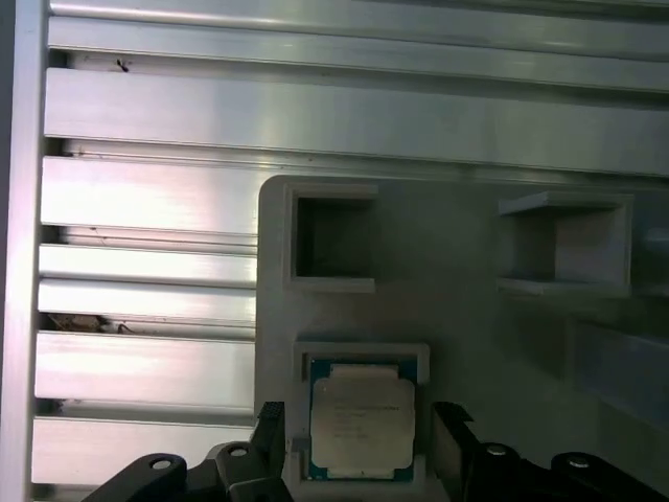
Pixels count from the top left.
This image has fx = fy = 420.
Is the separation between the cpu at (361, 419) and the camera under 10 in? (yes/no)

Yes.

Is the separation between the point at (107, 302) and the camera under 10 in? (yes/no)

Yes.

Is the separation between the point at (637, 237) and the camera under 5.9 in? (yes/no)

No.

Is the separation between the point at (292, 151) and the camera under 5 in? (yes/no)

No.

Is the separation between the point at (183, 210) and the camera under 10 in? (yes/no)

Yes.

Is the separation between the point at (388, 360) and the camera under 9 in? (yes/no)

Yes.

